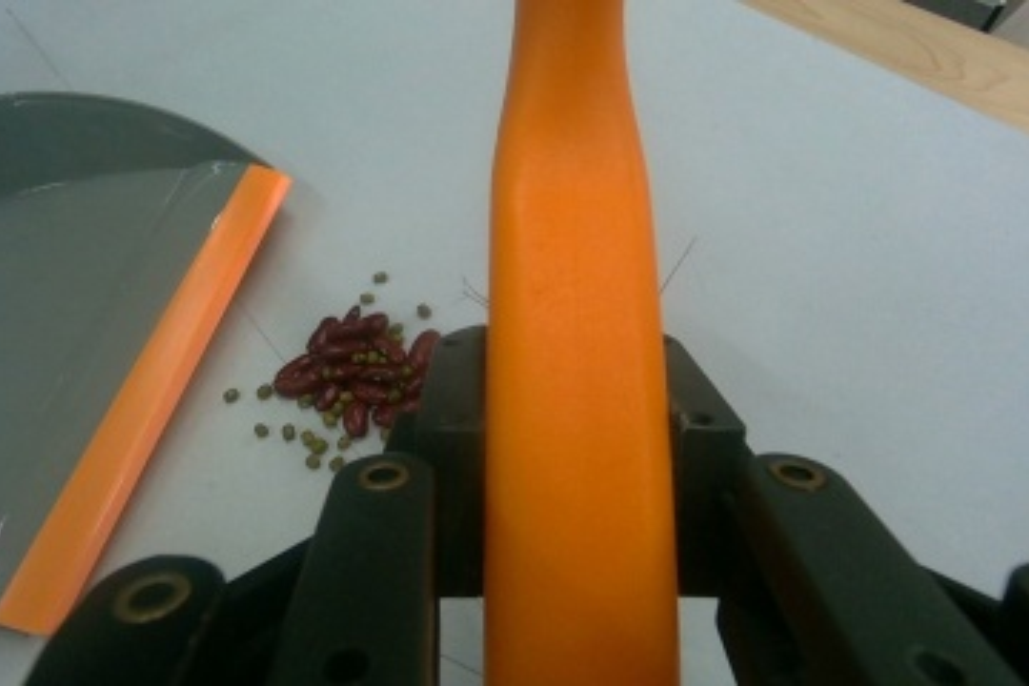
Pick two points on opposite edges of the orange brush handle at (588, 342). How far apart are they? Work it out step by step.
Real span ~ 2.2 cm
Edge pixels: (490, 342), (661, 342)
Span in the image = 661 - 490 = 171 px
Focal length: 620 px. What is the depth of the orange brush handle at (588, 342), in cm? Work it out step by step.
Depth = focal length * real span / span in the image = 620 * 2.2 / 171 = 8.0 cm
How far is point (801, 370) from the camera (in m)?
0.210
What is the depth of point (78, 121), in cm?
25.0
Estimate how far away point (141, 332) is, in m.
0.230
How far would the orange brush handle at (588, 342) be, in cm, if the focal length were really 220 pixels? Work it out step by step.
Depth = focal length * real span / span in the image = 220 * 2.2 / 171 = 2.8 cm
